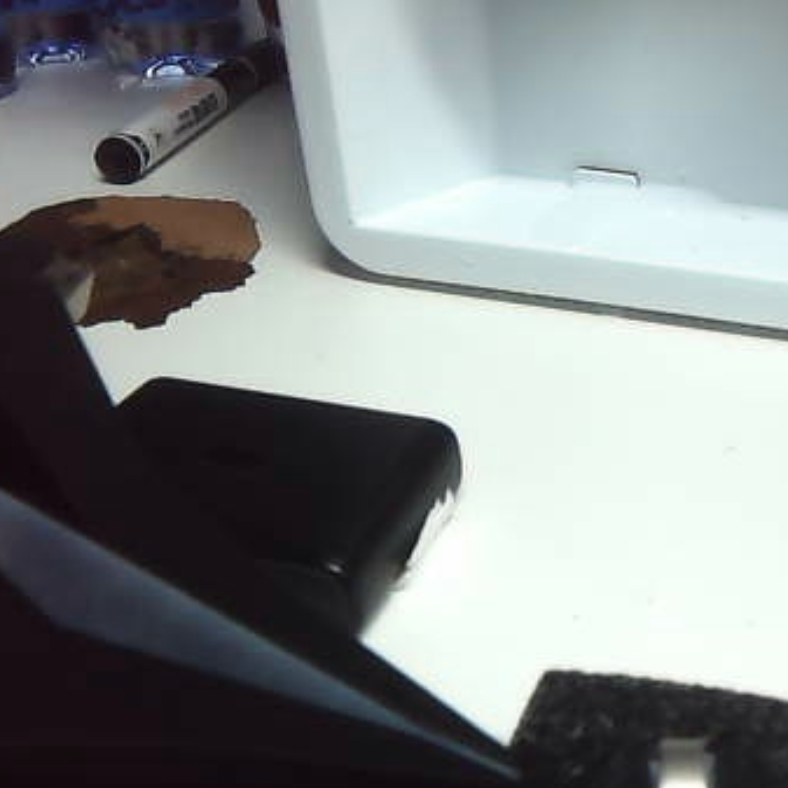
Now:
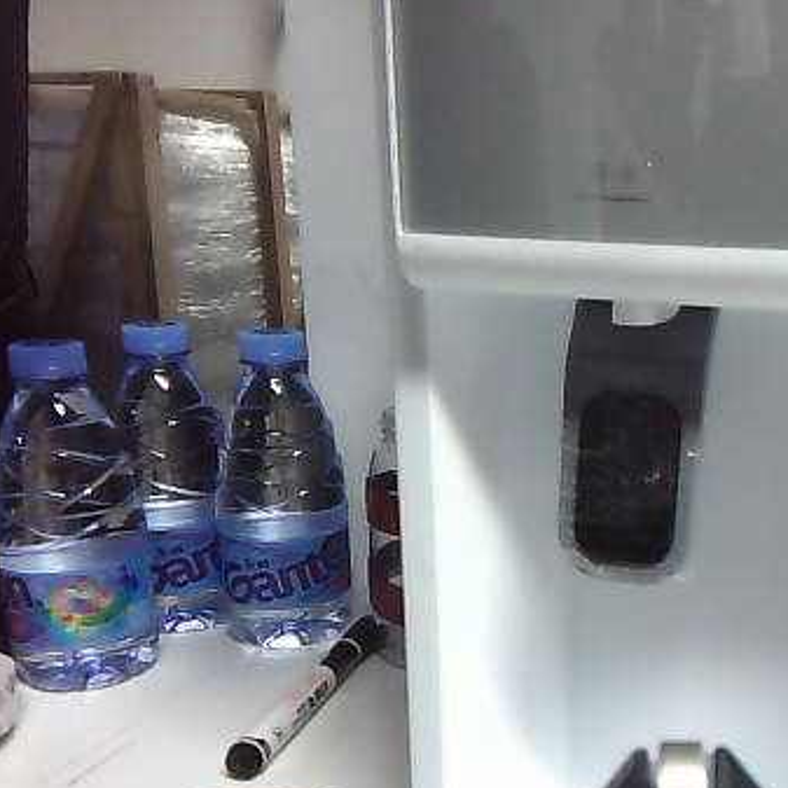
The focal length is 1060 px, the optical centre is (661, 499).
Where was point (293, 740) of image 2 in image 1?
[179, 150]
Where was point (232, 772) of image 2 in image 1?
[105, 174]
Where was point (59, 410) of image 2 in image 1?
out of view
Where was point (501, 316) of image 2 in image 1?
out of view
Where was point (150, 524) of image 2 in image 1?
out of view
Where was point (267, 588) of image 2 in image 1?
out of view
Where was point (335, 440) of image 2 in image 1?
out of view
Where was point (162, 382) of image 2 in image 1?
out of view
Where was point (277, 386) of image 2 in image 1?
out of view
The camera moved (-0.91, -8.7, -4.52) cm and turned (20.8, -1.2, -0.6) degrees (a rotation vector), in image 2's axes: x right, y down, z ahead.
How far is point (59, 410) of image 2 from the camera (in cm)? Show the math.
Same point in image 1: out of view, so can't triangulate
Estimated depth: about 49.0 cm
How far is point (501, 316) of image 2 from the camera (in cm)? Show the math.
Same point in image 1: out of view, so can't triangulate
Estimated depth: about 30.6 cm
